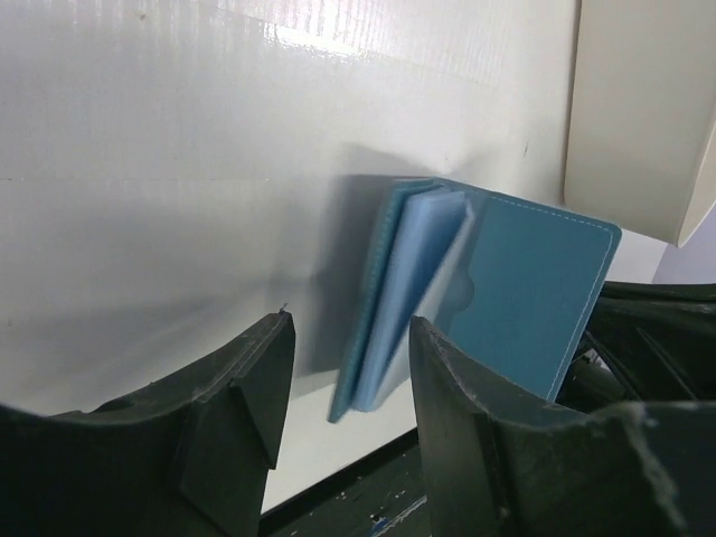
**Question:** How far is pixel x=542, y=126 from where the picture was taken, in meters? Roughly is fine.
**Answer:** That's 0.27 meters.

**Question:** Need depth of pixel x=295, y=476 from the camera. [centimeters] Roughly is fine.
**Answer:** 23 centimeters.

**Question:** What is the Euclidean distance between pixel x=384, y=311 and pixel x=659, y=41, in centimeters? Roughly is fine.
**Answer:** Around 21 centimeters.

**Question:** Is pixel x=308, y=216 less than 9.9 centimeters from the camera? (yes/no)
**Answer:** no

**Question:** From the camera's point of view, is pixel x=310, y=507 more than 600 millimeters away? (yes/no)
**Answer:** no

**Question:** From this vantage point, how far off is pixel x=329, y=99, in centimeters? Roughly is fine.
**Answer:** It's roughly 16 centimeters from the lens.

